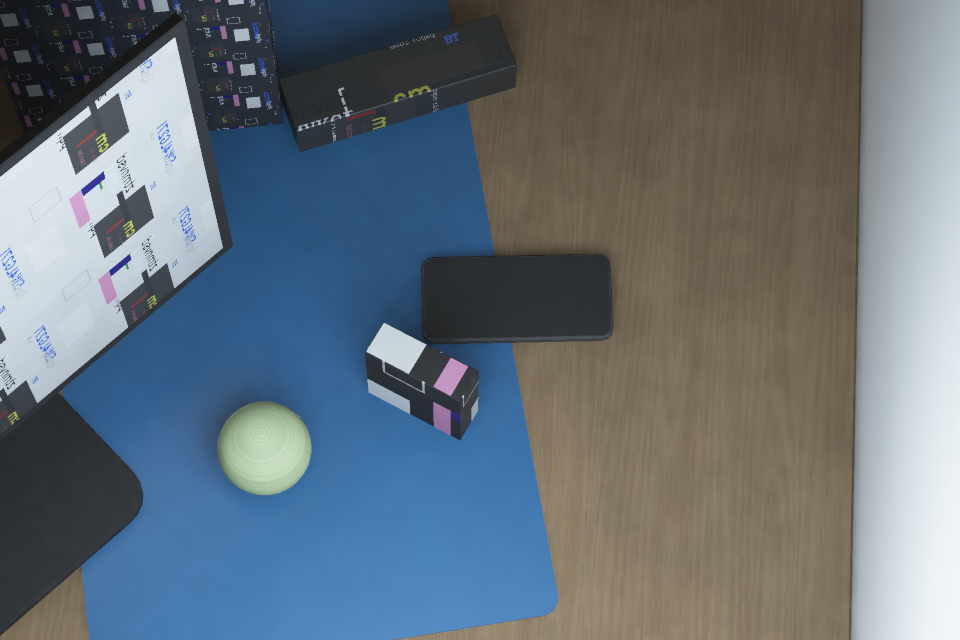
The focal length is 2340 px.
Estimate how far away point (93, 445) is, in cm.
169.0
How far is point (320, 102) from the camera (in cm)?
176.6
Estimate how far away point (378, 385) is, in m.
1.69
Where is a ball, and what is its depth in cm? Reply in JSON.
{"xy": [264, 448], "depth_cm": 163.2}
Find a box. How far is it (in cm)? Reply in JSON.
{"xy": [422, 381], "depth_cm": 163.4}
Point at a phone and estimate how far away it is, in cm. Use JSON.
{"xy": [516, 299], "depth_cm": 173.8}
